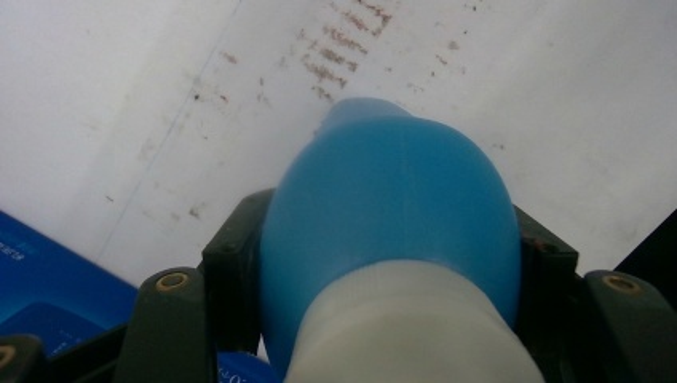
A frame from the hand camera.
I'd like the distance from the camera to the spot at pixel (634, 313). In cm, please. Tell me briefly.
The distance between the lens and the spot at pixel (634, 313) is 6.1 centimetres.

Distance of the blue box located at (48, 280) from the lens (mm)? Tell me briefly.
The range from the camera to the blue box located at (48, 280) is 206 millimetres.

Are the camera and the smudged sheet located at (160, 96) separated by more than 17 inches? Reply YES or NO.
NO

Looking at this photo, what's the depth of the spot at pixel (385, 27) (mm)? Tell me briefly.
Along the camera's viewing axis, the spot at pixel (385, 27) is 196 millimetres out.

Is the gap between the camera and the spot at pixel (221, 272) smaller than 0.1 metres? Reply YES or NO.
YES

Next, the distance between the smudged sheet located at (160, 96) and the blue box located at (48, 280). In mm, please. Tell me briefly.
Straight-line distance, the smudged sheet located at (160, 96) to the blue box located at (48, 280): 129 millimetres.

